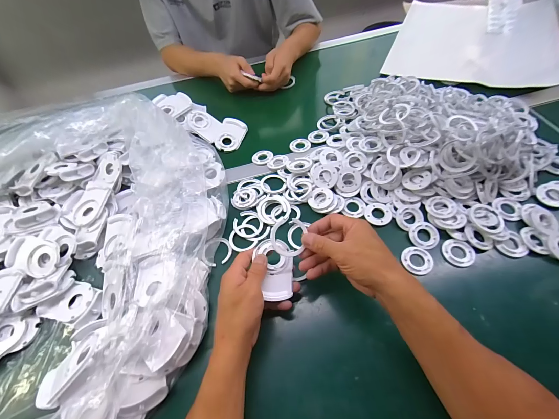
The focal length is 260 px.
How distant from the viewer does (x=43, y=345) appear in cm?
38.5

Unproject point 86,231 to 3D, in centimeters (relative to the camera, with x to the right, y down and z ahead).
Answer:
(-33.9, 3.9, 46.3)

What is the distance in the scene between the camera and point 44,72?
4.896ft

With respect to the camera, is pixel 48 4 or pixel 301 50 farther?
pixel 48 4

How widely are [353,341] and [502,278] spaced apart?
0.227 metres

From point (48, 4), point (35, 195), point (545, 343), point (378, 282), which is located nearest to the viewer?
point (378, 282)

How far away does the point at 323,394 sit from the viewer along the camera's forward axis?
12.68 inches

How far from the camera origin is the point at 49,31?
140.0cm

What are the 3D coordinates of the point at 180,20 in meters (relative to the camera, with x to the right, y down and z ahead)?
(-0.286, -0.544, 0.758)

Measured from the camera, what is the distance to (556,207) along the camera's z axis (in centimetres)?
42.7

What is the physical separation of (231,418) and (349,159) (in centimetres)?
41.4

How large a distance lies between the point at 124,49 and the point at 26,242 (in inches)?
67.19

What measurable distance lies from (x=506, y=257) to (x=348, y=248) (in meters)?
0.267

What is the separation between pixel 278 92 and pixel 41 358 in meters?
0.716

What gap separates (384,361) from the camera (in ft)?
1.085

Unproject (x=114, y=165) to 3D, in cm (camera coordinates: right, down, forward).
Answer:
(-32.6, -8.8, 52.2)

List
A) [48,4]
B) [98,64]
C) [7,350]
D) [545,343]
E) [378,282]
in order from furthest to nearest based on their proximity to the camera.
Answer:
[98,64], [48,4], [7,350], [545,343], [378,282]

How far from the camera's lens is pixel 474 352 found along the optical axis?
0.850ft

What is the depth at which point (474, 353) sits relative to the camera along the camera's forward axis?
0.850ft

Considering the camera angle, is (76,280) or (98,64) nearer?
(76,280)

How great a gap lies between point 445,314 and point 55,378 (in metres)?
0.472

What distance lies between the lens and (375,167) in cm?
46.5
